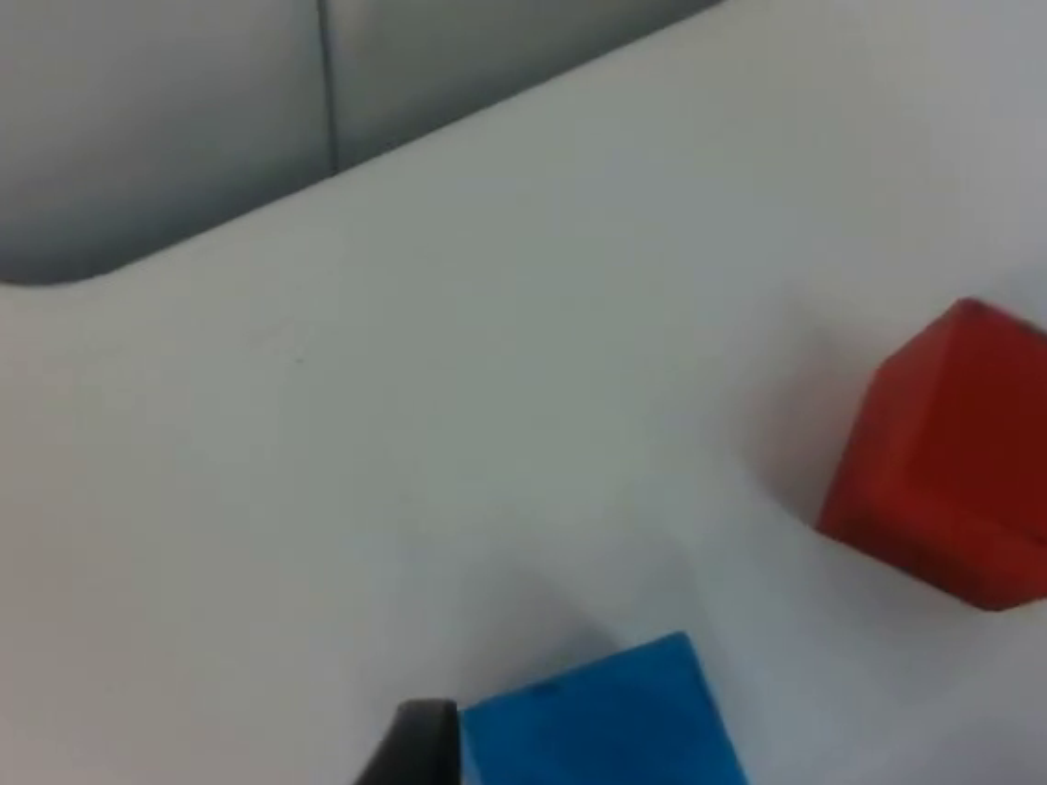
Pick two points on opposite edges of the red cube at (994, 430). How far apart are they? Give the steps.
Actual span ≈ 6.6 cm
Edge pixels: (934, 586), (1035, 328)
Span in the image = √((1035 - 934)² + (586 - 328)²) = 277 px
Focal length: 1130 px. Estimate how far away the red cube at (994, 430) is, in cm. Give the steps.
Depth = focal length · actual span / span in the image = 1130 · 6.6 / 277 = 26.9 cm
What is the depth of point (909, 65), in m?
0.340
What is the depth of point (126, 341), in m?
0.284
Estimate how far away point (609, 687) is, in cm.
22.3
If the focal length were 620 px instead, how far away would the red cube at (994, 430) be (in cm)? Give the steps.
Depth = focal length · actual span / span in the image = 620 · 6.6 / 277 = 14.8 cm
